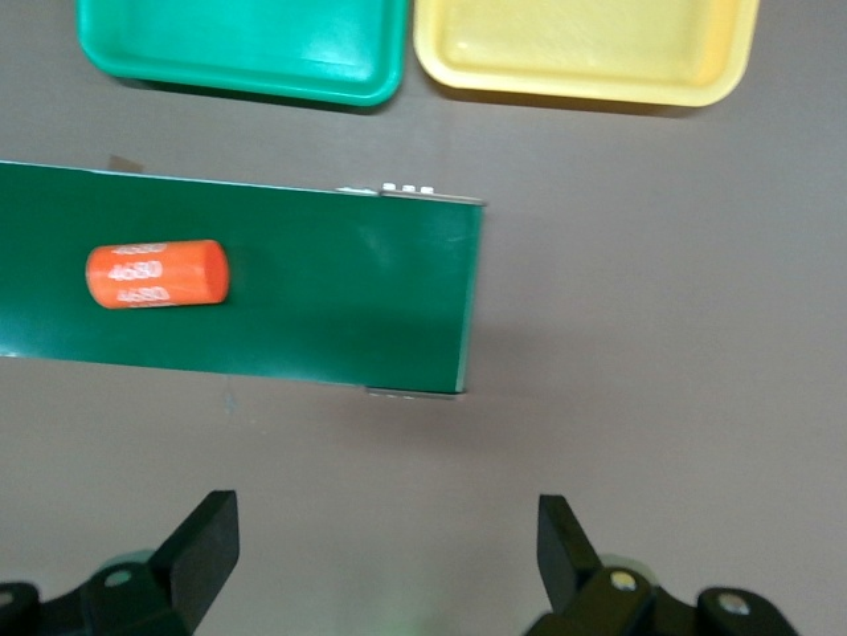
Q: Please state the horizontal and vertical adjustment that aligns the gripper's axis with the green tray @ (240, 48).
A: Left by 14.0 cm; up by 25.2 cm
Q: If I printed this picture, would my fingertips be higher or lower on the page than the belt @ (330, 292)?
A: Lower
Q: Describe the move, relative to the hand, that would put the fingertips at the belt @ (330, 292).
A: Left by 6.2 cm; up by 5.4 cm; forward by 24.0 cm
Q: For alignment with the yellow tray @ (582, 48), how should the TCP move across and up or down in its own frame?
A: Right by 14.3 cm; up by 25.4 cm
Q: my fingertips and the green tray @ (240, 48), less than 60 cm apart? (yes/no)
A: Yes
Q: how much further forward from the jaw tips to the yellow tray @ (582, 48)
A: 28.9 cm
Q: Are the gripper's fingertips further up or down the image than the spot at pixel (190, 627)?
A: Up
